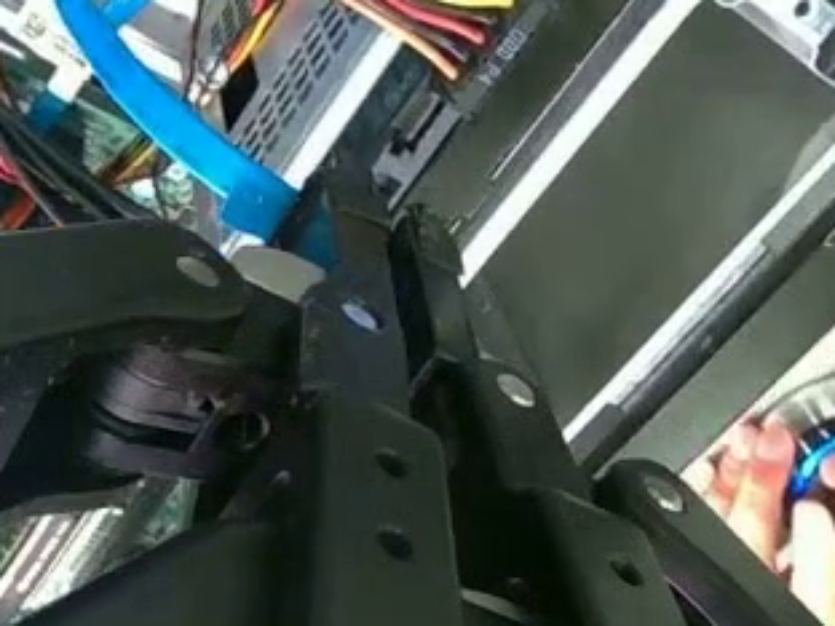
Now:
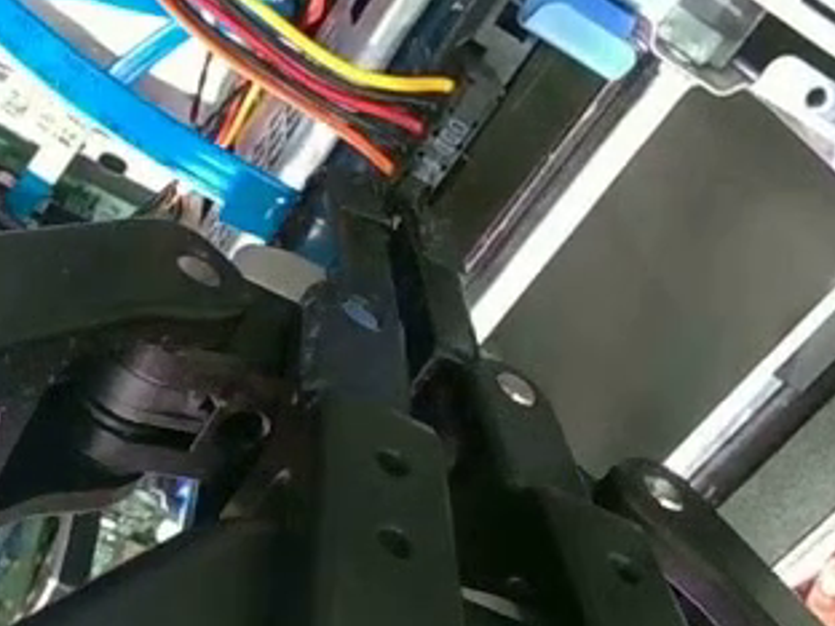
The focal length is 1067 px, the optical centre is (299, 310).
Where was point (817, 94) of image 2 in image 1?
[803, 6]
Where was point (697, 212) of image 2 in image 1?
[662, 114]
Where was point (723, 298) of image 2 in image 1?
[699, 185]
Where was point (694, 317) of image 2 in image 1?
[671, 203]
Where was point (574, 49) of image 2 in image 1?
out of view
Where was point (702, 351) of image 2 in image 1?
[685, 230]
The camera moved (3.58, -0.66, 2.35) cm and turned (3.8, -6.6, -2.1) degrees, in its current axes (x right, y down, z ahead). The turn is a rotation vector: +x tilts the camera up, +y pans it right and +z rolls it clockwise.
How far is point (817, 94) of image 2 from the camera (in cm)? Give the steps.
In image 1: (803, 6)
Lens distortion: small
Without the rotation = (803, 6) rotated by (-3.8, 6.6, 2.1) degrees = (963, 86)
Parallax in x = 963 - 817 = 146 px
Pixels from centre = 963 - 299 = 664 px
Depth = (focal length * move right - pixels from centre * move ahead) / parallax = (1067 * 3.58 - 664 * 2.35) / 146 = (3819.86 - 1560.4) / 146 = 2259.46 / 146 = 15.5 cm
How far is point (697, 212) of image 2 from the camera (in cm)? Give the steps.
In image 1: (662, 114)
Lens distortion: small
Without the rotation = (662, 114) rotated by (-3.8, 6.6, 2.1) degrees = (807, 195)
Parallax in x = 807 - 697 = 110 px
Pixels from centre = 807 - 299 = 508 px
Depth = (focal length * move right - pixels from centre * move ahead) / parallax = (1067 * 3.58 - 508 * 2.35) / 110 = (3819.86 - 1193.8) / 110 = 2626.06 / 110 = 23.9 cm
